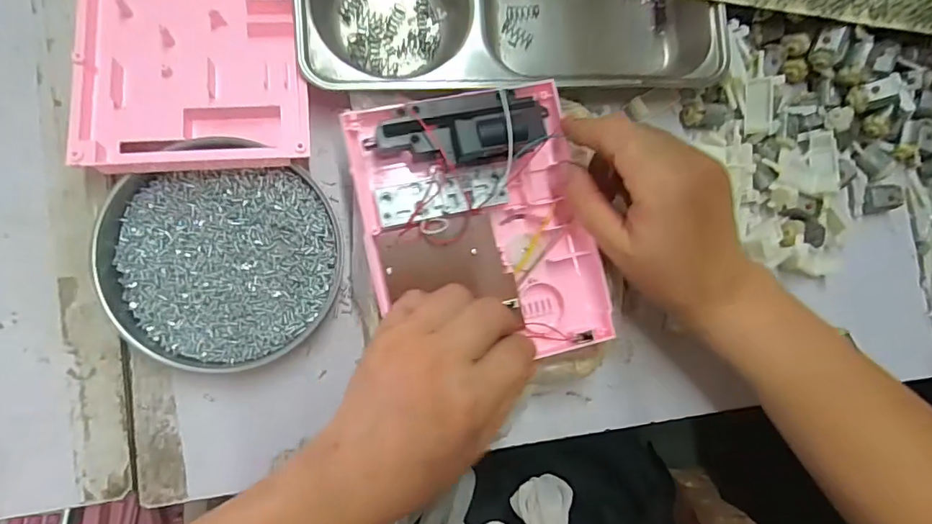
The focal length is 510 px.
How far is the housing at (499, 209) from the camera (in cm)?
29.0
